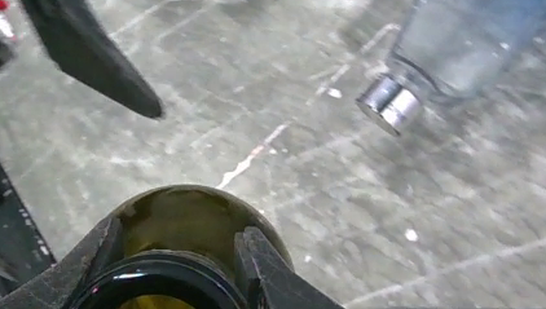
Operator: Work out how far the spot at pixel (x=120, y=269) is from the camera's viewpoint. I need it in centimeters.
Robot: ~10.2 centimeters
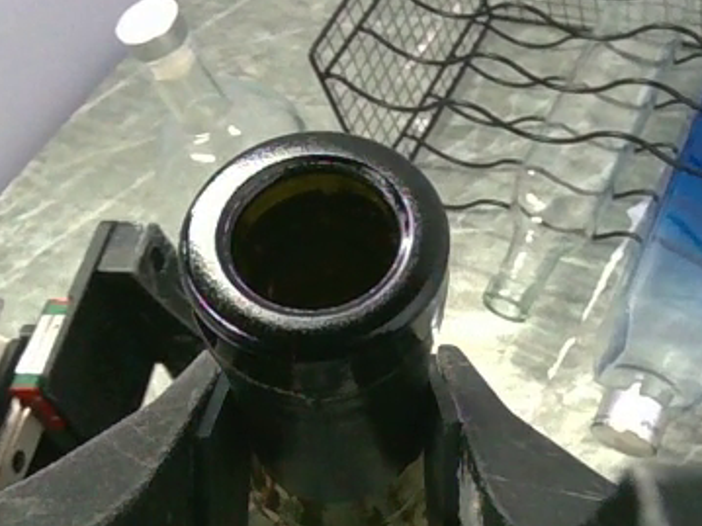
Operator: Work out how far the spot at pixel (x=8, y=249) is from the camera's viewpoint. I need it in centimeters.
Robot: ~70.5 centimeters
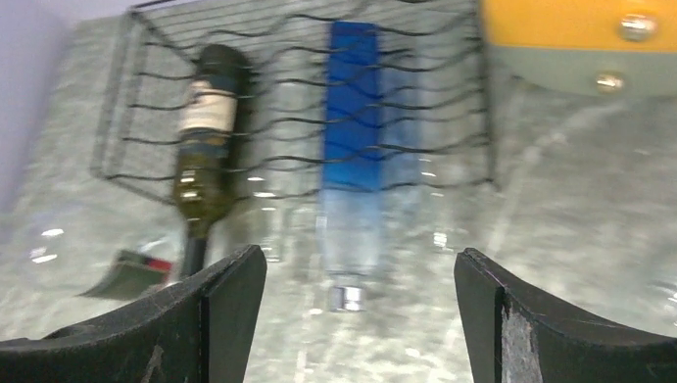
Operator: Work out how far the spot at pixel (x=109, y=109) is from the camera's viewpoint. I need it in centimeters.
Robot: ~67.6 centimeters
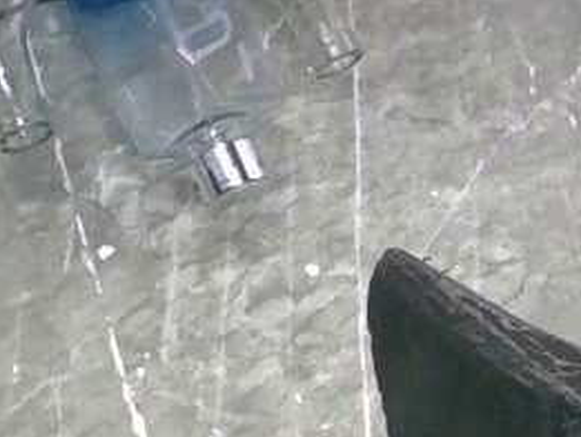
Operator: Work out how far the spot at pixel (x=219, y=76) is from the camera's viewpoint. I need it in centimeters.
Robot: ~43.8 centimeters
